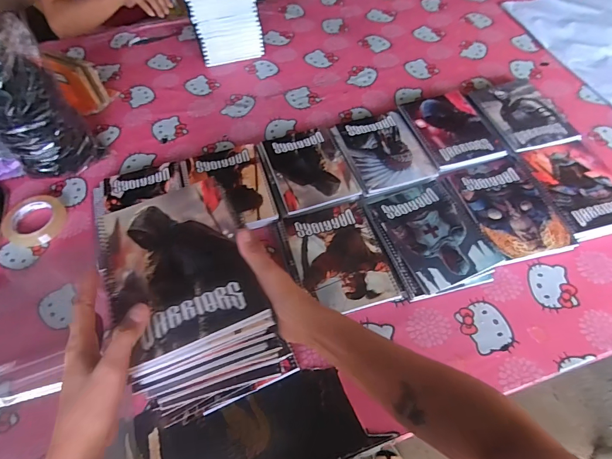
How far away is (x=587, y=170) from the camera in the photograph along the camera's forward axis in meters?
0.741

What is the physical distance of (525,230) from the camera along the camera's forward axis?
664mm

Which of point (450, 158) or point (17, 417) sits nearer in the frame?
point (17, 417)

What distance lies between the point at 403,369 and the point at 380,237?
322 mm

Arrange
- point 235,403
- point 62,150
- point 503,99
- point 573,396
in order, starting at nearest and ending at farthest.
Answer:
point 235,403 → point 62,150 → point 503,99 → point 573,396

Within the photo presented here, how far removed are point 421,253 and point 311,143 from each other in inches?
13.08

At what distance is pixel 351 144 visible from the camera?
792 millimetres

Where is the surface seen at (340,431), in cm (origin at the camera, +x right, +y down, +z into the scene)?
(4.8, 27.9, 51.6)

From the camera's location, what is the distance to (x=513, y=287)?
631 mm

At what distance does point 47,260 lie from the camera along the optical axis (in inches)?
27.39

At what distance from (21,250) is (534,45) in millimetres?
1316

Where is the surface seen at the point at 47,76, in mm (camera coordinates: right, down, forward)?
(-461, -272, 663)

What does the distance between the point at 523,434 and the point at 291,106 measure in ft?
2.590

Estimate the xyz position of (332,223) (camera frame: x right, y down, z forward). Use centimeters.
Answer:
(4.8, -1.1, 68.1)

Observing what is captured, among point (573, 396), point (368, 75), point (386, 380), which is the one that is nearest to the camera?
point (386, 380)

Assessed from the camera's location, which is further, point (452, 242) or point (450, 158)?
point (450, 158)

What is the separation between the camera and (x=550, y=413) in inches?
53.39

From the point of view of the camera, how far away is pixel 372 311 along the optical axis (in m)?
0.611

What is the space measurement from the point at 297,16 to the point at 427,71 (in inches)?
18.07

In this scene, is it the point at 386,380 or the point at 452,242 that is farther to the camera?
the point at 452,242

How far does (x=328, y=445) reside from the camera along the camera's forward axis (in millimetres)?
509

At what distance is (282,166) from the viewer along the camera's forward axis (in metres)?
0.763

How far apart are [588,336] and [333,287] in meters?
0.402
